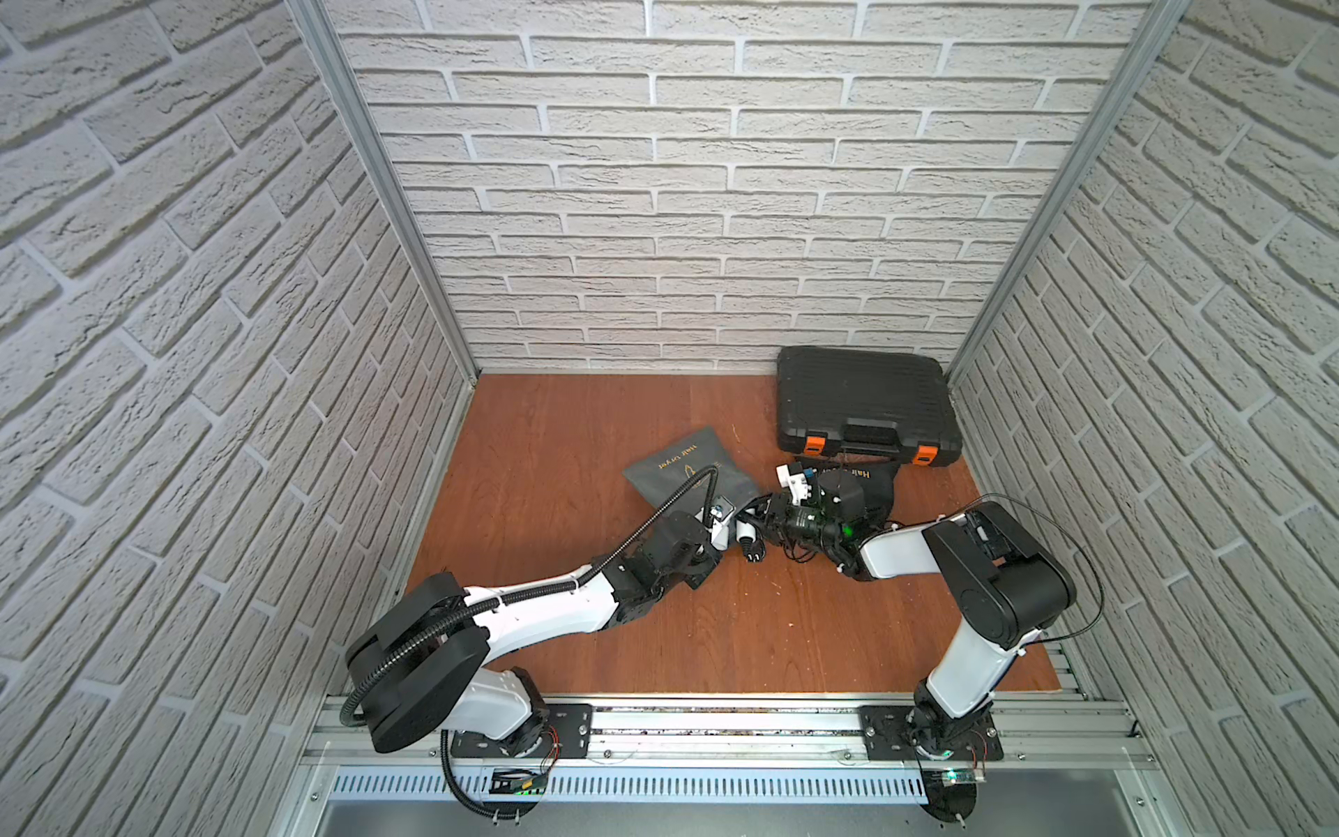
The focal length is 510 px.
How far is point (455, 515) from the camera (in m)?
0.987
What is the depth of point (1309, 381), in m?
0.541
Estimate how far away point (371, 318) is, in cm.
87.1
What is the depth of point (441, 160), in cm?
88.3
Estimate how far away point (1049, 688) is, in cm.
80.7
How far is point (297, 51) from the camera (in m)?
0.709
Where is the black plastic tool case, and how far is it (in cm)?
(909, 408), 106.9 cm
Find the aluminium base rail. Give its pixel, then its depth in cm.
(699, 754), 74.8 cm
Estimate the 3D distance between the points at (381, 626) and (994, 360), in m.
1.210
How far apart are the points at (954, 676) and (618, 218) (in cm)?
90.7
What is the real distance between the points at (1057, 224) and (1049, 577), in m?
0.749
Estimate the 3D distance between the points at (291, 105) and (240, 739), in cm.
83.3
